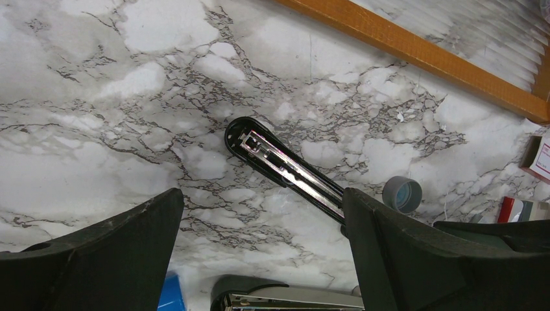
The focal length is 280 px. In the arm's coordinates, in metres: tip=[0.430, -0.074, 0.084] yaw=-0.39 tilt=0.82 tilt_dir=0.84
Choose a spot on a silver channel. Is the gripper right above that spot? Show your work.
Silver channel: pixel (266, 148)
Going straight down, the gripper lands at: (237, 173)
Offset right in the image ≈ 0.019 m
Offset up in the image ≈ 0.020 m
Image right, in the arm's axes = (cos(yaw), sin(yaw)) = (cos(-0.39), sin(-0.39)) = (0.925, -0.380)
Image up, in the arm's axes = (-sin(yaw), cos(yaw)) = (0.380, 0.925)
Move = offset right · image right + offset up · image up = 0.019 · (0.925, -0.380) + 0.020 · (0.380, 0.925) = (0.025, 0.011) m
Goal = tip + move = (0.430, -0.074) + (0.025, 0.011) = (0.455, -0.063) m
Length of the move = √(0.025² + 0.011²) = 0.027 m
Lined up (within 0.02 m)? 0.027 ≥ 0.02, so no
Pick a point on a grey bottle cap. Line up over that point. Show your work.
Grey bottle cap: pixel (401, 192)
Going straight down, the gripper lands at: (237, 173)
Offset right in the image ≈ 0.147 m
Offset up in the image ≈ -0.024 m
Image right, in the arm's axes = (cos(yaw), sin(yaw)) = (cos(-0.39), sin(-0.39)) = (0.925, -0.380)
Image up, in the arm's axes = (-sin(yaw), cos(yaw)) = (0.380, 0.925)
Move = offset right · image right + offset up · image up = 0.147 · (0.925, -0.380) + (-0.024) · (0.380, 0.925) = (0.127, -0.078) m
Goal = tip + move = (0.430, -0.074) + (0.127, -0.078) = (0.557, -0.152) m
Length of the move = √(0.127² + (-0.078)²) = 0.149 m
Already lined up (within 0.02 m)? 0.149 ≥ 0.02, so no
